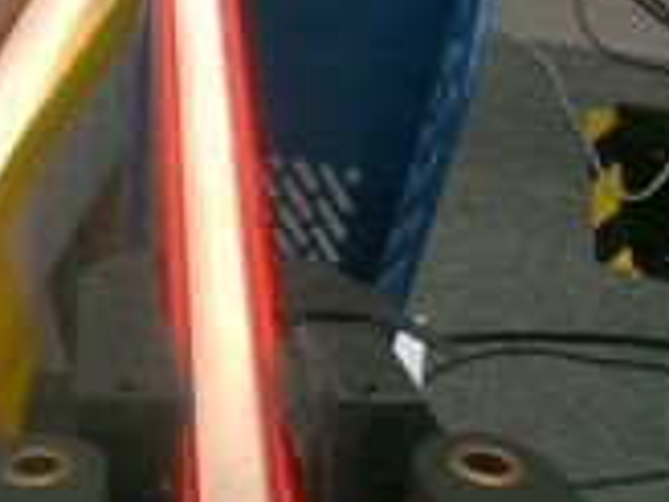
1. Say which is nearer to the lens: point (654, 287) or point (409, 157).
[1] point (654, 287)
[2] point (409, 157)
2
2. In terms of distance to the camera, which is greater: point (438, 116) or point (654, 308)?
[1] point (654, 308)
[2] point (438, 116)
1
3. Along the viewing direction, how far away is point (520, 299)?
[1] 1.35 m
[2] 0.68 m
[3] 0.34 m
1
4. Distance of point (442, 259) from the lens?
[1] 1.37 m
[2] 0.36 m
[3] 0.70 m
1
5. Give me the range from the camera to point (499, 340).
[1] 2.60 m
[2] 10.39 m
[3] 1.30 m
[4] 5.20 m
3
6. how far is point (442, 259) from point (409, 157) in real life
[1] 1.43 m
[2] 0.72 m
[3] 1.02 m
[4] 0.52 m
3
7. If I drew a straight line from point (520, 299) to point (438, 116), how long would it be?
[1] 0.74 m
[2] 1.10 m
2
